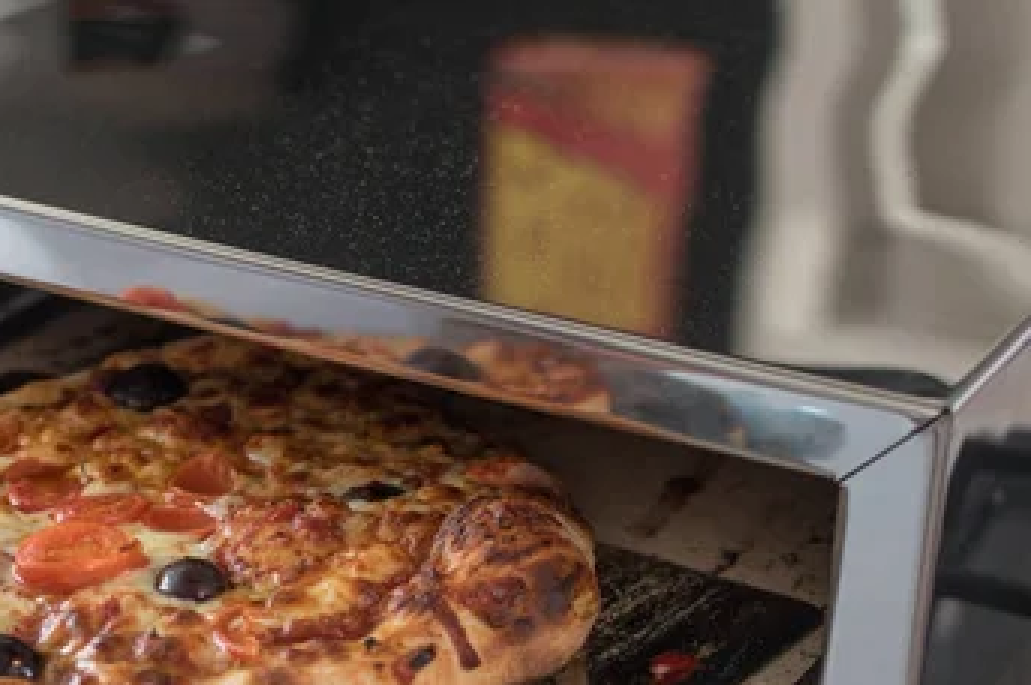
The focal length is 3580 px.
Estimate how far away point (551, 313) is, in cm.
86.1
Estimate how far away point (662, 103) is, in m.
1.016
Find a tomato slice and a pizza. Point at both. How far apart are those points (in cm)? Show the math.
Tomato slice: at (76, 557), depth ≈ 91.3 cm
Pizza: at (91, 590), depth ≈ 90.2 cm
Difference in the image plane ≈ 0.9 cm
Depth difference = 91.3 - 90.2 = 1.1 cm
Distance = √(difference in the image plane² + depth difference²) = √(0.9² + 1.1²) = 1.4 cm
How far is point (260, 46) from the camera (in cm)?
108.6
